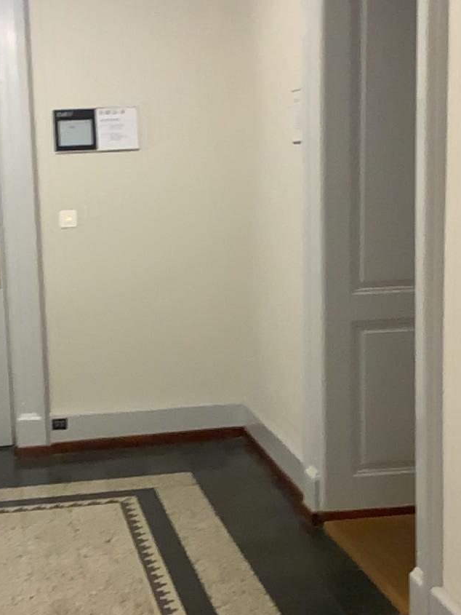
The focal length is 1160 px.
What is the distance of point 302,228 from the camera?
4649 mm

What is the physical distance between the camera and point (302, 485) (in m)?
4.73

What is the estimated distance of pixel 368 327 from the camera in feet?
15.2

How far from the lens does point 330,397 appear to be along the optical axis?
15.1 ft

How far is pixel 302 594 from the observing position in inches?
153
